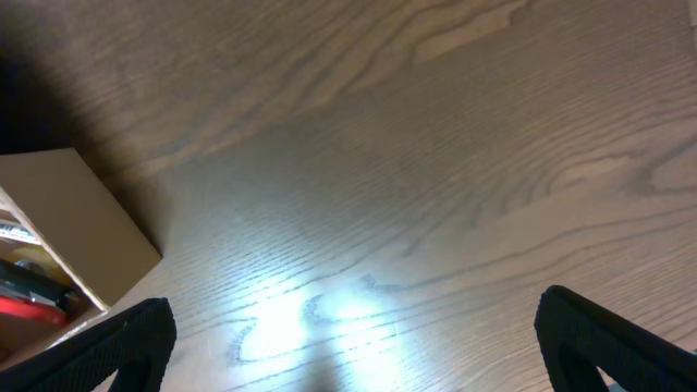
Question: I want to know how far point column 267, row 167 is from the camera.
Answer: 34.7cm

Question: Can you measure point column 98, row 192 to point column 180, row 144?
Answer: 8.5cm

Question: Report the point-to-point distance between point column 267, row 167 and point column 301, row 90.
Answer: 8.0cm

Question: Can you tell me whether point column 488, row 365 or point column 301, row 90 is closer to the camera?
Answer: point column 301, row 90

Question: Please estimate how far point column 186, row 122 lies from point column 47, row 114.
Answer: 12.4cm

